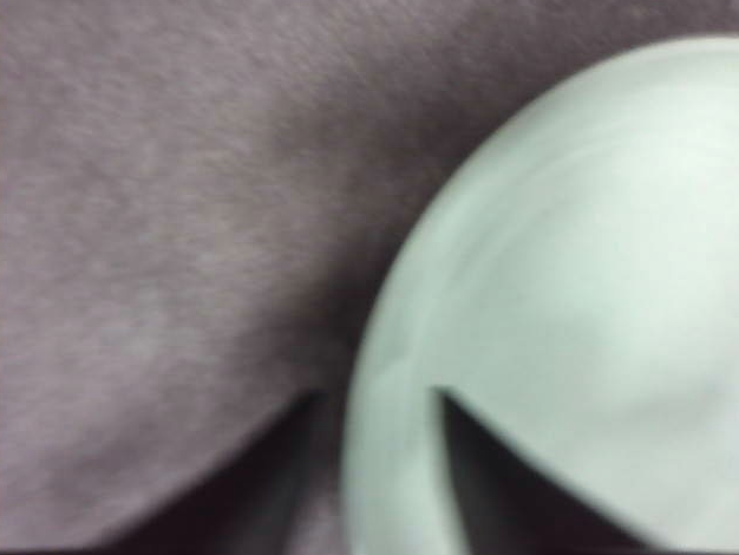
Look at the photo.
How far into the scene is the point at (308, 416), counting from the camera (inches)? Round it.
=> 4 inches
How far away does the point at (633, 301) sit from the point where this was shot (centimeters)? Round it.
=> 15 centimeters
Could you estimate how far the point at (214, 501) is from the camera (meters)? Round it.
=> 0.08 meters
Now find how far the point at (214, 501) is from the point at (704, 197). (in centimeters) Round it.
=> 15 centimeters
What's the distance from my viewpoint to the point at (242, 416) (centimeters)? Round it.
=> 13 centimeters
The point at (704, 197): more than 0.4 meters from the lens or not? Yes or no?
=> No
